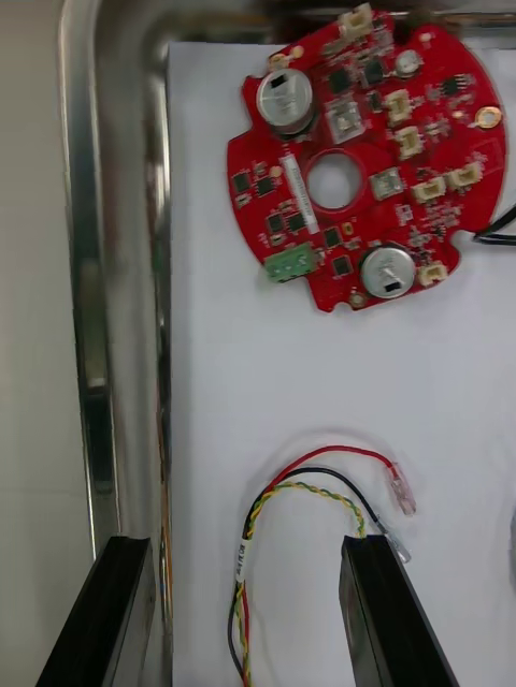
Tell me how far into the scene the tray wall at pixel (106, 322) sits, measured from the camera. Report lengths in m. 0.141 m.
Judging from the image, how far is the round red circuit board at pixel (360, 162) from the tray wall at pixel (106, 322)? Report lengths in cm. 10.0 cm.
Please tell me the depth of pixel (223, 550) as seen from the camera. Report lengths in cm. 18.9 cm.
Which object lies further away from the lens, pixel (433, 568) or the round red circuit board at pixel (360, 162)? Pixel (433, 568).
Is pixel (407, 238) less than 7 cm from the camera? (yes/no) No.
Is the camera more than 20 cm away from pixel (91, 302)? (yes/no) No.
